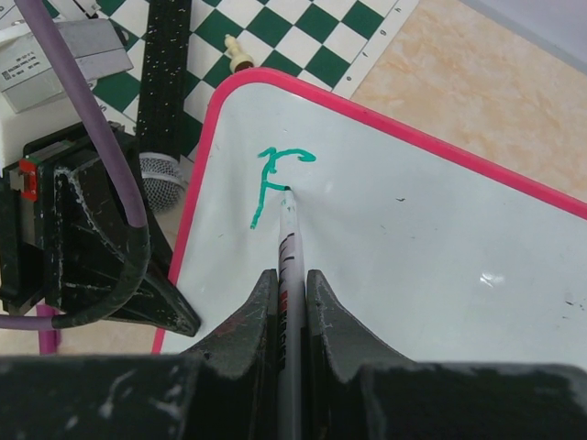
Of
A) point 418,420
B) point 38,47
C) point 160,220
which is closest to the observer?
point 418,420

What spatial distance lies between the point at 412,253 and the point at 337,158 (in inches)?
2.44

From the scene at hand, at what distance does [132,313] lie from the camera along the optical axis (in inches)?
9.28

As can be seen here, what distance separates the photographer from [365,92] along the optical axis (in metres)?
0.417

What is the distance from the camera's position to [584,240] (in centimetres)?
17.3

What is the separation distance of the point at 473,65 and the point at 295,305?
0.439 metres

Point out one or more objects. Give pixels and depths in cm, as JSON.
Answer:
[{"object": "white box", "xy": [28, 77], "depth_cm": 16.5}, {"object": "marker", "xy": [288, 238], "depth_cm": 15.9}]

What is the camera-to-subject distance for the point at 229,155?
0.190 meters

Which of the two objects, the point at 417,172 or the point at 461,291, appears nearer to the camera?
the point at 417,172

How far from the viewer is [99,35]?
0.172m

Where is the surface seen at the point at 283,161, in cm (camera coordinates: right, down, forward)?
(-0.4, -2.7, 18.7)

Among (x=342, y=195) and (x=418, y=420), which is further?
(x=342, y=195)

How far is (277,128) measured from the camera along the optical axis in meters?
0.180

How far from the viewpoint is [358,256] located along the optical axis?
8.06 inches

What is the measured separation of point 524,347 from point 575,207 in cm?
8.5

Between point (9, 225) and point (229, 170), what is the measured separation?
11.0cm

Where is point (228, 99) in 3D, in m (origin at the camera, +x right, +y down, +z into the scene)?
(-0.028, -0.053, 0.177)

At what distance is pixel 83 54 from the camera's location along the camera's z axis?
6.36 inches
